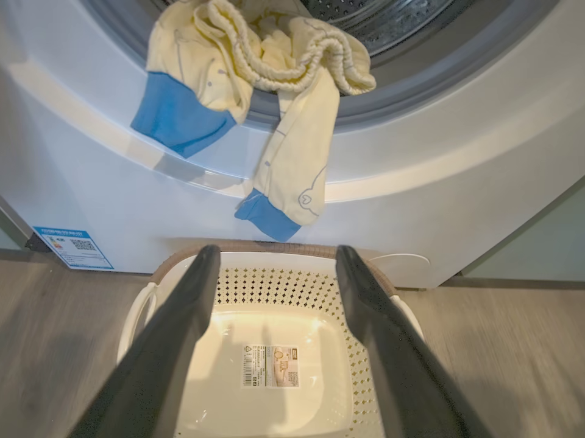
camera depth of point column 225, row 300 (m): 0.458
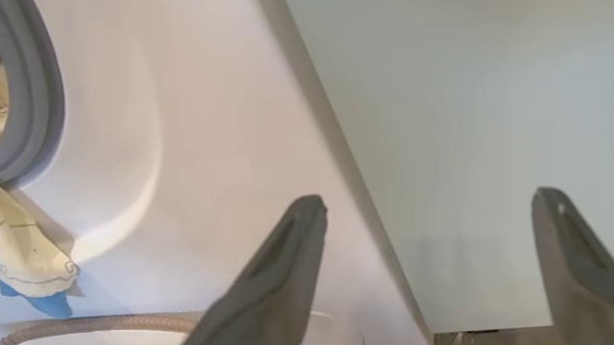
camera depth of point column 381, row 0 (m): 0.225
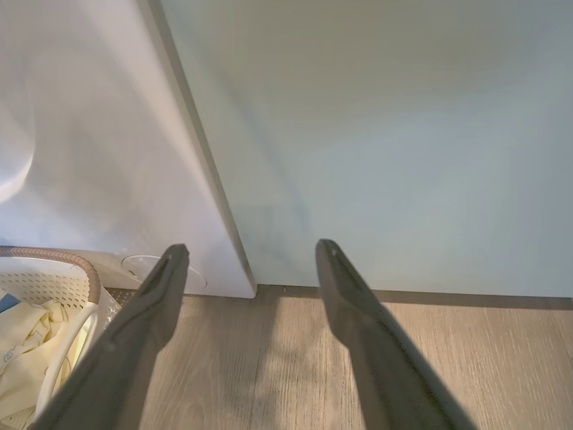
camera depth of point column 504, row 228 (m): 0.260
